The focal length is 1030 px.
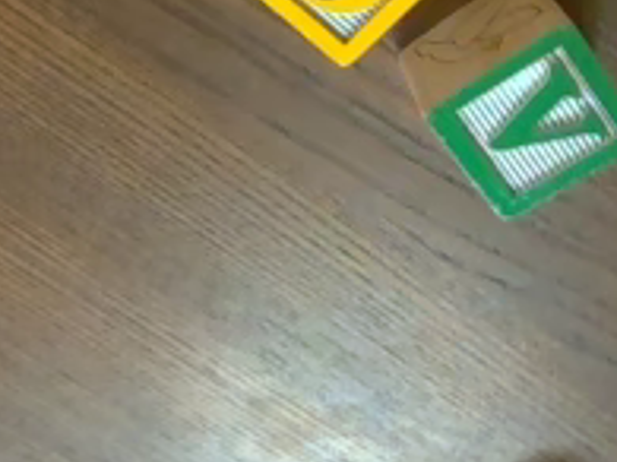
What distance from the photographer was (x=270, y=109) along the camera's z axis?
226mm

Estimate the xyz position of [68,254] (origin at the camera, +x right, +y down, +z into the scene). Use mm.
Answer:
(-58, 6, 242)

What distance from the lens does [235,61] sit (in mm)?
219

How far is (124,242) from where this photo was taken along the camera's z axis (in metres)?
0.24

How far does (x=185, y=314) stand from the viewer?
0.25 meters

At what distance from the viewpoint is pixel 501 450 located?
283 millimetres

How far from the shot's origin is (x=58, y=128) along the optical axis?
0.23 metres

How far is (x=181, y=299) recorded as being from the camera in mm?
251

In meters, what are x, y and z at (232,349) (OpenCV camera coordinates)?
(-0.020, 0.029, 0.261)

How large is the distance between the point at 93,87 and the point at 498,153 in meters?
0.09

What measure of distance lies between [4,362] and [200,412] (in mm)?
52

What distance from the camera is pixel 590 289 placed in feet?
0.84

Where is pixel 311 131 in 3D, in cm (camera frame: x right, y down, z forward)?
(0.0, -2.2, 23.0)

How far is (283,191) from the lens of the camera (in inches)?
9.35
